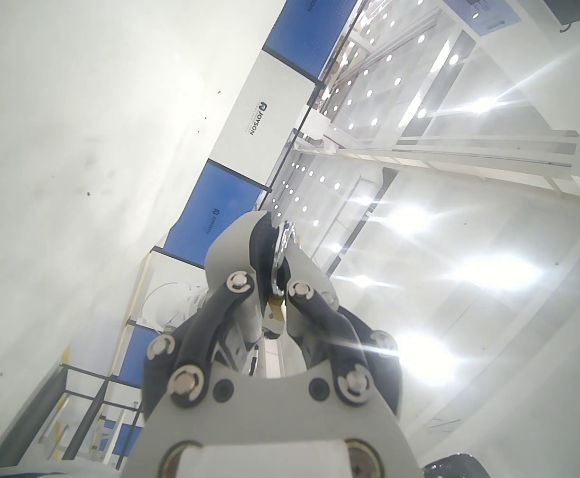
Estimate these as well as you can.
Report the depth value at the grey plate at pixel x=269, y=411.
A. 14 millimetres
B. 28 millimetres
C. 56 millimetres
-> C
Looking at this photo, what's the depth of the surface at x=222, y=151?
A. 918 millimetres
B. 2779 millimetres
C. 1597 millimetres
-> B
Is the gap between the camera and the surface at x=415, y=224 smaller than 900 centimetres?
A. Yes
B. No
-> A
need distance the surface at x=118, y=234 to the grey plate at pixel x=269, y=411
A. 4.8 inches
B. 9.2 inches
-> B
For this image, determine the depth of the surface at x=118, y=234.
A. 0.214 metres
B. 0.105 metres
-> A
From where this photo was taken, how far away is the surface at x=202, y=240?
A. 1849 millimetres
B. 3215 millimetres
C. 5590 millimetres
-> B
